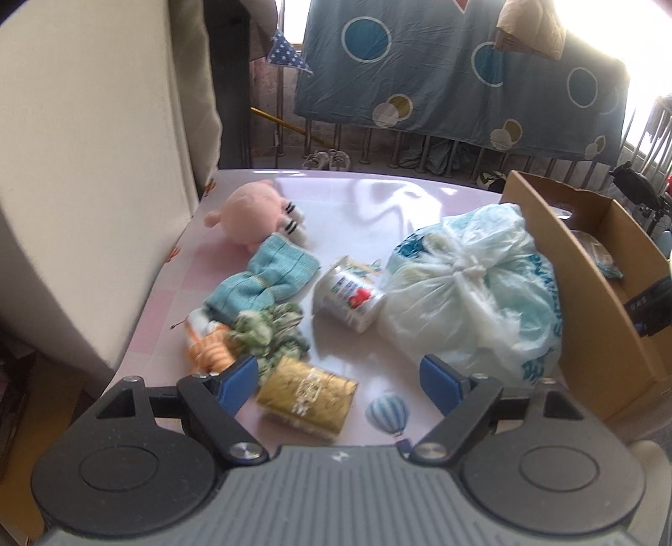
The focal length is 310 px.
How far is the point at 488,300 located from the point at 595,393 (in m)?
0.168

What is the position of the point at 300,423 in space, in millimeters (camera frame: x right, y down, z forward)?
(-34, 115, 242)

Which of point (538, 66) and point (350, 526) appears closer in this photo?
point (350, 526)

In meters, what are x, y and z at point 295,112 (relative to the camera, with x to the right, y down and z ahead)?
(-0.221, -0.840, 1.344)

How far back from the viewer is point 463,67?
41.97 inches

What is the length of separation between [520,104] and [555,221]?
49.51 inches

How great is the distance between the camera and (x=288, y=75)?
1.268 metres

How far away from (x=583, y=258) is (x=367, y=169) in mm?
1354

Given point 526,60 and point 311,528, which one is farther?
point 526,60

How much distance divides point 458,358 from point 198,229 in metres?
0.427

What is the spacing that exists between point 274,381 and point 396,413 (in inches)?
4.65

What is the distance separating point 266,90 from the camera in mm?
1351

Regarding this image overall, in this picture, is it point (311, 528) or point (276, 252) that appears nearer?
point (311, 528)

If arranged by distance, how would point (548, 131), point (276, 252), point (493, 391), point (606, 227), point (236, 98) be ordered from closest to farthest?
1. point (493, 391)
2. point (276, 252)
3. point (606, 227)
4. point (236, 98)
5. point (548, 131)

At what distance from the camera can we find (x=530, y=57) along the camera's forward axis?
0.937 m

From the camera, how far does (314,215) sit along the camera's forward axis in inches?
19.67

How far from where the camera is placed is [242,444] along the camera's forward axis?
0.205 ft

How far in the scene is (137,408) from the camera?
0.070 m

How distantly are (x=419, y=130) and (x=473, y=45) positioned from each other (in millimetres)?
514

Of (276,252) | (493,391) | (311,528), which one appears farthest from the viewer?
(276,252)

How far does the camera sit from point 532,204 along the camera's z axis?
36.7cm

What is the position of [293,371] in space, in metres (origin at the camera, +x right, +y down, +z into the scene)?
(-0.042, 0.075, 0.264)

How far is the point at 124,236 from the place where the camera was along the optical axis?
30.9 cm
